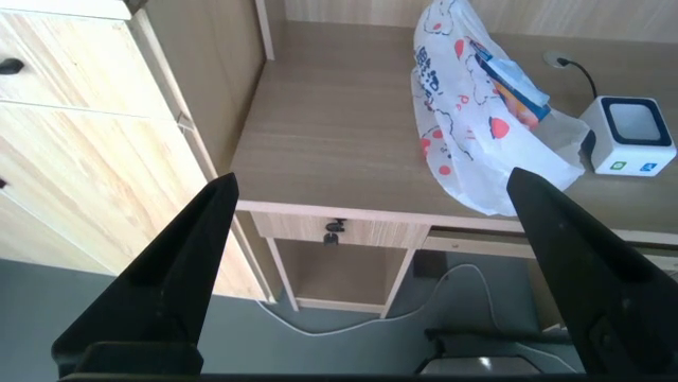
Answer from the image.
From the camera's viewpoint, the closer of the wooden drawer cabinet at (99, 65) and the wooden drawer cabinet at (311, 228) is the wooden drawer cabinet at (99, 65).
